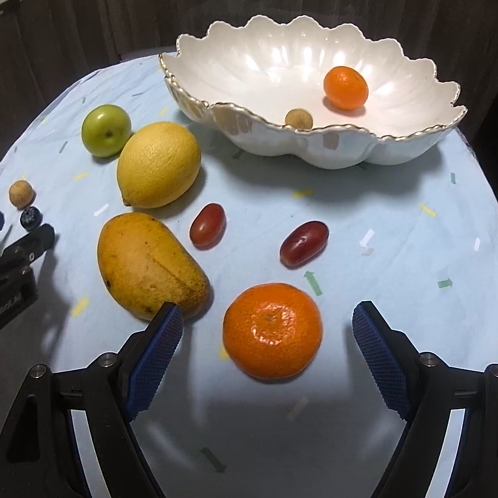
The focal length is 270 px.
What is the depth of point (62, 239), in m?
0.160
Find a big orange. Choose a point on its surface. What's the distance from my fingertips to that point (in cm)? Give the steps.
Where the fingertips would meet: at (269, 307), depth ≈ 12.9 cm
Big orange: at (272, 331), depth ≈ 10.5 cm
Ahead = object depth - fingertip depth = 10.5 - 12.9 = -2.4 cm
Right of the fingertips ≈ 0.1 cm
Down from the fingertips ≈ 0.4 cm
Straight-line distance = sqrt(ahead^2 + right^2 + down^2) = sqrt((-2.4)^2 + 0.1^2 + 0.4^2) = 2.4 cm
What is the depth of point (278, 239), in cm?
16.9
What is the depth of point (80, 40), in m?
0.455
